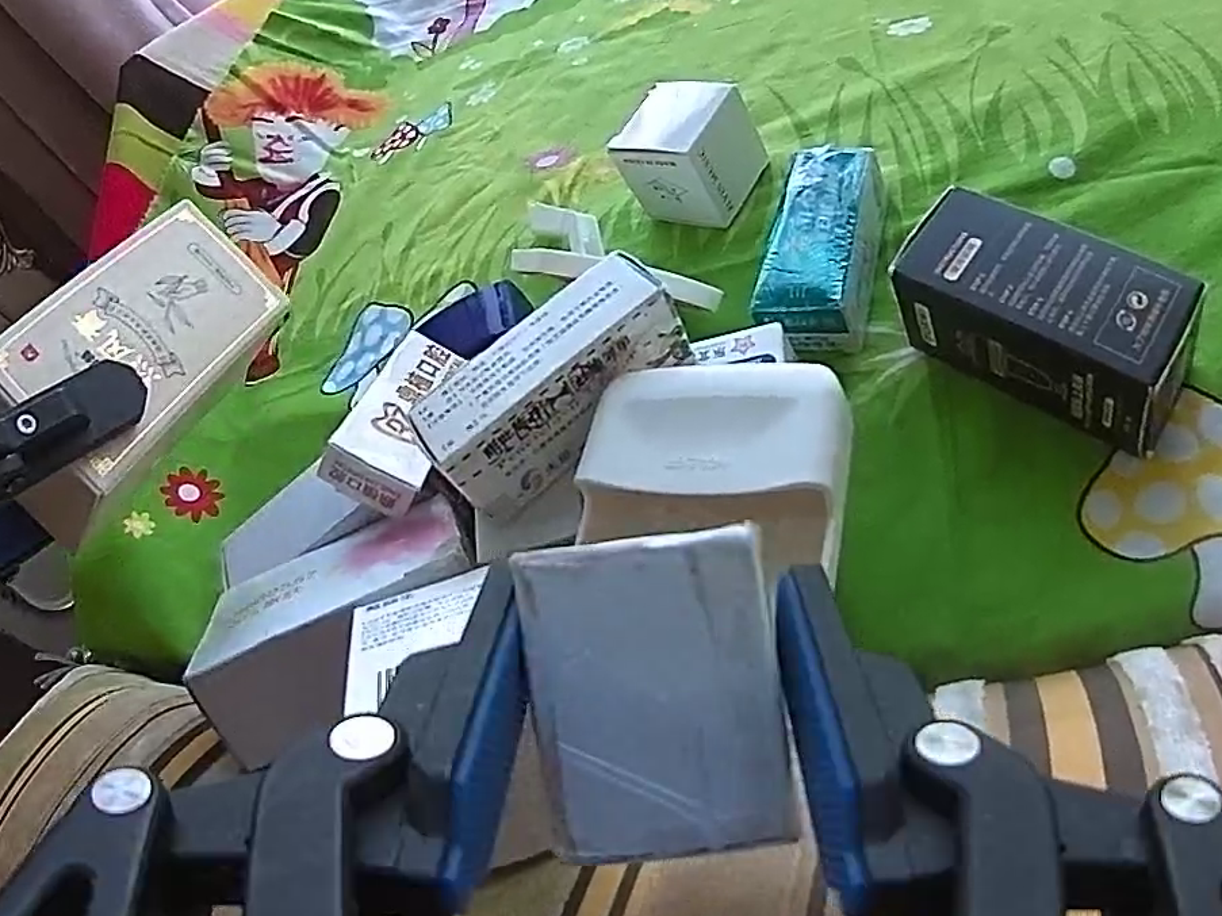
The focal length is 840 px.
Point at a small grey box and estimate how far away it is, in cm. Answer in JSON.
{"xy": [654, 686], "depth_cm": 10.0}
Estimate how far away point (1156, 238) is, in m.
0.24
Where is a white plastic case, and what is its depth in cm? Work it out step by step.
Position in the image: (716, 456)
Edge pixels: (585, 448), (847, 479)
Span in the image = √((847 − 585)² + (479 − 448)²) = 264 px
Physical span ≈ 6.2 cm
Distance = focal length × physical span ÷ span in the image = 840 × 6.2 ÷ 264 = 19.7 cm
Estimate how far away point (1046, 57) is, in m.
0.30
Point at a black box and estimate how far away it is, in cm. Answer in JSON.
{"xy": [1046, 317], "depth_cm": 19.7}
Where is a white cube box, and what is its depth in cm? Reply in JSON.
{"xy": [686, 152], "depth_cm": 29.0}
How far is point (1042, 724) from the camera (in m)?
0.14
